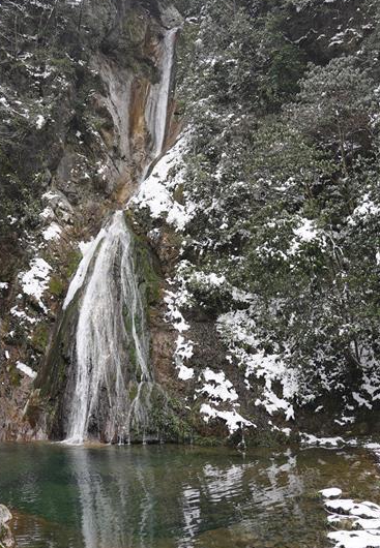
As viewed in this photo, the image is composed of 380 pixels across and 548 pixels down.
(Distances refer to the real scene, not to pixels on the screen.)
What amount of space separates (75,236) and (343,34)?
1123 centimetres

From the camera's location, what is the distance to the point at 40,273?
18.1m

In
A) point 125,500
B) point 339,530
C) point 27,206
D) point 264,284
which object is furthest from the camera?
point 27,206

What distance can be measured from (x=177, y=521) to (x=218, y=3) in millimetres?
19374

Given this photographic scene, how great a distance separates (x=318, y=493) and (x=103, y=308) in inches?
368

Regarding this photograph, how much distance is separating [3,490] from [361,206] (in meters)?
8.90

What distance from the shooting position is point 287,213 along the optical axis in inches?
531

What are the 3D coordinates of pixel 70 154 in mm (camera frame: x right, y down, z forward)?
(-4932, -4931, 21799)

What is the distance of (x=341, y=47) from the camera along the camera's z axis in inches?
691

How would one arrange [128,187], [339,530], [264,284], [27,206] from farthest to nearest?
[128,187], [27,206], [264,284], [339,530]

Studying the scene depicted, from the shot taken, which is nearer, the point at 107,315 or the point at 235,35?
the point at 107,315

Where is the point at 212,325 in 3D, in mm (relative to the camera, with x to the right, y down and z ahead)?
(626, 1470, 15365)

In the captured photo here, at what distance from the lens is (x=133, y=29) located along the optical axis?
27.6 meters

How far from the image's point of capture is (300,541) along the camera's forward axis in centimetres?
655

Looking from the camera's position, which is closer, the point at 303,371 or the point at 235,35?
the point at 303,371

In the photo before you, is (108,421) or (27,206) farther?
(27,206)

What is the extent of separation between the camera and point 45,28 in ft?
70.2

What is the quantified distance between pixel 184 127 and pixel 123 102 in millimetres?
4943

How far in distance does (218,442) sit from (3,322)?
825 cm

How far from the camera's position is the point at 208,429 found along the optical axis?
44.1 ft

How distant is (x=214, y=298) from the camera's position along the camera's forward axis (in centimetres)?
1535

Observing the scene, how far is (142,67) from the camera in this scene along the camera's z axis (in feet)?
90.1

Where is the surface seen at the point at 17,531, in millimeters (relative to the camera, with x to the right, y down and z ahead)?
(-2372, 3548, 7081)
